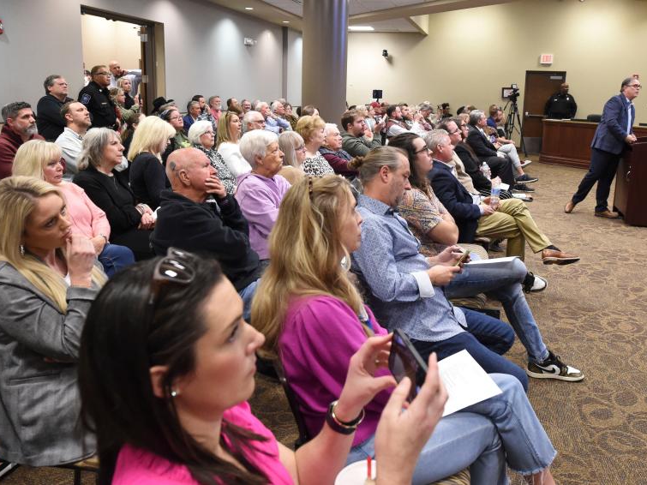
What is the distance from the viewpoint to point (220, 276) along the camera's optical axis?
98 cm

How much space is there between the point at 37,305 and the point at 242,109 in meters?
9.19

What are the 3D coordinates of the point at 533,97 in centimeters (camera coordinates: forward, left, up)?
(1603, -554, 383)

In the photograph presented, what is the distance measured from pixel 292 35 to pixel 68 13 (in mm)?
8888

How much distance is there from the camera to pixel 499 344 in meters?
2.65

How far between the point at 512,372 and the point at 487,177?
4.15 m

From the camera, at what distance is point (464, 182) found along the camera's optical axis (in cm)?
534

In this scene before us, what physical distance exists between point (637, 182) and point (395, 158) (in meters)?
4.90

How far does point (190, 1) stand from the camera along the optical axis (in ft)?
37.5

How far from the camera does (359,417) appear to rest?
1.26 metres

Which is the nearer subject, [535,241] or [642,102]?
[535,241]

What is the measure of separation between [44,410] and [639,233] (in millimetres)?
6240

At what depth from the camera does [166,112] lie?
21.4ft

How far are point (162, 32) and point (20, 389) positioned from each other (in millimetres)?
10003

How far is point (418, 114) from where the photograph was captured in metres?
11.1

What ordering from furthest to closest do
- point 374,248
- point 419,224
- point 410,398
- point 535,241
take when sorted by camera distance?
point 535,241
point 419,224
point 374,248
point 410,398

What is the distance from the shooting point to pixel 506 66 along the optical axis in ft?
53.3

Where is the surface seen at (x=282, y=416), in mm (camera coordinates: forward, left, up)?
(2767, 184, -778)

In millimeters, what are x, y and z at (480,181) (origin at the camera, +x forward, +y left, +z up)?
(5973, -1537, 600)

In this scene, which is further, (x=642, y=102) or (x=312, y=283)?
(x=642, y=102)

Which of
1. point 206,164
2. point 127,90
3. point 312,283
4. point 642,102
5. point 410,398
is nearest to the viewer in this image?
point 410,398

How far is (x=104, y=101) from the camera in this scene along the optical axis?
22.5 feet
